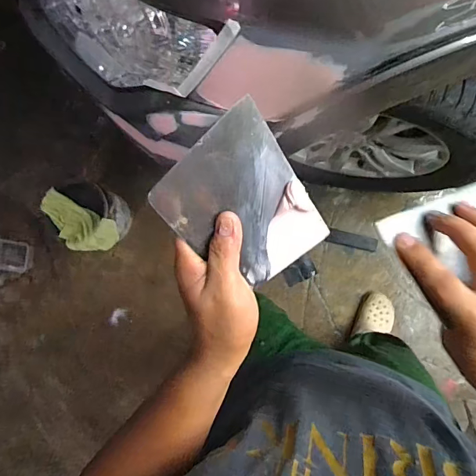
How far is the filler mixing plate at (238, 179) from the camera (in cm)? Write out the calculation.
Opposite edges: (194, 144), (298, 259)
Physical size ≈ 11.9 cm
Size in the image = √((298 - 194)² + (259 - 144)²) = 155 px
Focal length ≈ 410 px
Distance from the camera = focal length · physical size / size in the image = 410 · 11.9 / 155 = 31.5 cm
